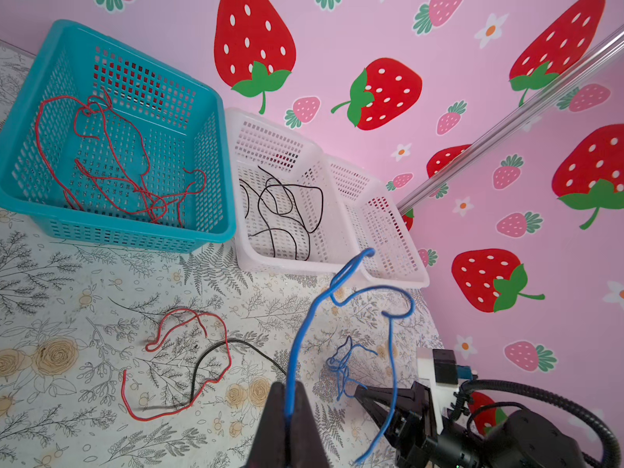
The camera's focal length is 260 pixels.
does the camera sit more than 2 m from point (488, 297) No.
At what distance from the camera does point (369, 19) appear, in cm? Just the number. 55.7
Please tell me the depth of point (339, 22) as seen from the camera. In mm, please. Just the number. 547
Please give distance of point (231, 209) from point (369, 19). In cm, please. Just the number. 46.5
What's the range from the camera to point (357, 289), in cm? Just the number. 66.4
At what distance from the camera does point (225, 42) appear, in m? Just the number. 0.521
